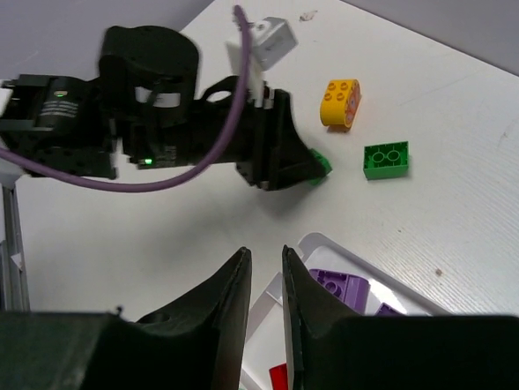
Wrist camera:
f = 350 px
<question>What advance is still needed to bring the fingertips level with the tray at column 264, row 350?</question>
<answer>3.5 centimeters ahead.</answer>
<question>how far left-right is the green brick at column 385, row 161 relative to the hand</question>
<answer>12.0 centimeters to the right, more or less.</answer>
<question>How far is the yellow brick at column 343, row 94 laterally from where the fingertips are?</question>
<answer>My estimate is 7.8 centimeters to the right.</answer>
<question>If the gripper were to line up with the tray at column 264, row 350, would it shift left or right?</question>
<answer>left</answer>
